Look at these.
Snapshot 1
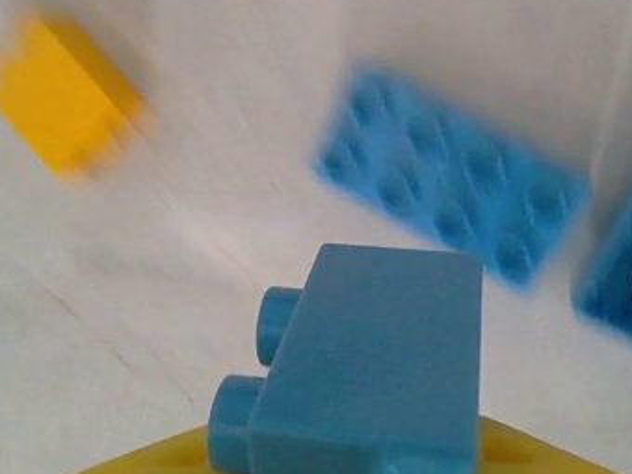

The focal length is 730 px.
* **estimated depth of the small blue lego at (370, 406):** 3 in.
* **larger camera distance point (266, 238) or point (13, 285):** Point (13, 285).
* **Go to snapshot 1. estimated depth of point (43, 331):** 10 in.
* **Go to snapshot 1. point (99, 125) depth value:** 8 in.
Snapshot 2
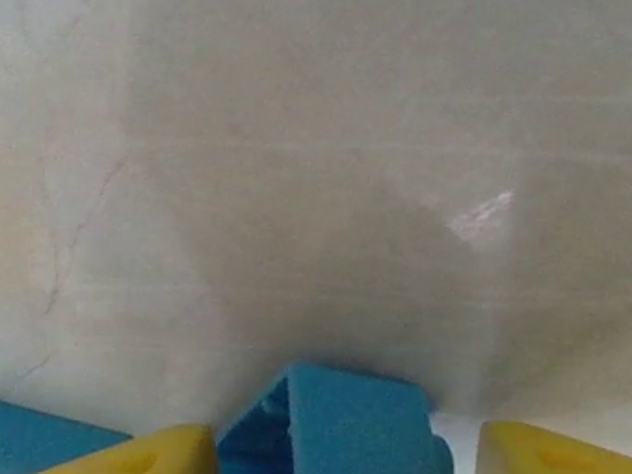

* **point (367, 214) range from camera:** 3 in.
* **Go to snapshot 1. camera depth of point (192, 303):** 9 in.
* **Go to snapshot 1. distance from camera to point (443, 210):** 7 in.
